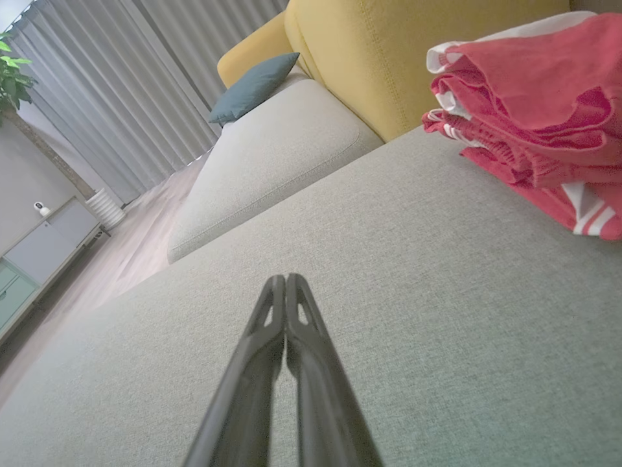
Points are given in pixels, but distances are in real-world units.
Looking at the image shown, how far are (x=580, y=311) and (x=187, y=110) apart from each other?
13.119 feet

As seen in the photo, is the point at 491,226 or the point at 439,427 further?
the point at 491,226

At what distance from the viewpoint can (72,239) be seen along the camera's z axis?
2571mm

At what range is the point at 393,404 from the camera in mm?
182

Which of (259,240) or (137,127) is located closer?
(259,240)

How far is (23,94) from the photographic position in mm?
2728

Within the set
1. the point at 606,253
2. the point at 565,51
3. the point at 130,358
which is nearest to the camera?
the point at 606,253

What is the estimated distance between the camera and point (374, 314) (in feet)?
0.760

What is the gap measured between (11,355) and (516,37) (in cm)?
276.7

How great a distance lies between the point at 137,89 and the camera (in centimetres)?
341.5

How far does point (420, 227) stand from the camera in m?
0.277

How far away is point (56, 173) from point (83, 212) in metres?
0.713

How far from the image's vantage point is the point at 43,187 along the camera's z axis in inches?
113.61

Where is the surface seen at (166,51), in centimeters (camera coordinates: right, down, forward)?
(-149.1, -187.3, 327.9)

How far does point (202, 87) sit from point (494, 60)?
12.578 feet

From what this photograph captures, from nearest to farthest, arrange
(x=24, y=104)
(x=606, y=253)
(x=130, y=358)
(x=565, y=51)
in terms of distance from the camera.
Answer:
(x=606, y=253)
(x=565, y=51)
(x=130, y=358)
(x=24, y=104)

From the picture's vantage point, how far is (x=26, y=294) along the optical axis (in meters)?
1.999

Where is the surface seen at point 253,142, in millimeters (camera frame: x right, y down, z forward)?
(-173, -271, 965)

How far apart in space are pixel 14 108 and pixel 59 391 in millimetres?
3628

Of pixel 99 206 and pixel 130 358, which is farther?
pixel 99 206

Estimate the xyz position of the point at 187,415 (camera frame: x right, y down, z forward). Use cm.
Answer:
(-10.1, 14.9, 24.2)

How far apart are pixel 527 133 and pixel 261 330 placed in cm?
19.5

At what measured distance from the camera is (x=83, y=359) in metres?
0.408
